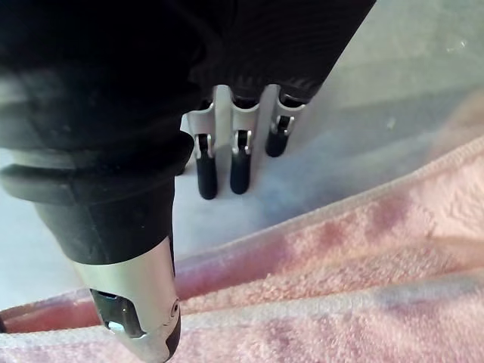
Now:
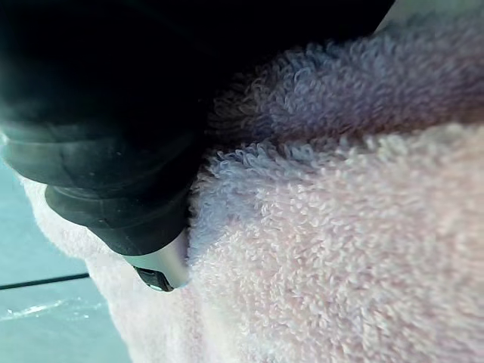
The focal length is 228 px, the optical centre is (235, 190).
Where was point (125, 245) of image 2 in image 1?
on the gripper
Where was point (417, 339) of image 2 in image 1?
out of view
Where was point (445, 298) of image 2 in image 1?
out of view
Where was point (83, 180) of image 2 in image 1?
on the gripper
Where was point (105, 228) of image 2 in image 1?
on the gripper
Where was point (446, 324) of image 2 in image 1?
out of view
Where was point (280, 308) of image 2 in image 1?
out of view
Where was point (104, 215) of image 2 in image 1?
on the gripper
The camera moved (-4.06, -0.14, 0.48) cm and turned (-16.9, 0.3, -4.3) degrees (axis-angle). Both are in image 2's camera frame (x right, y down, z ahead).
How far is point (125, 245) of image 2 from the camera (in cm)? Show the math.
In image 1: it moves with the camera, so can't triangulate
Depth ≈ 6.7 cm
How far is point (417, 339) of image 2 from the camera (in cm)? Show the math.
In image 1: out of view, so can't triangulate
Depth ≈ 6.5 cm
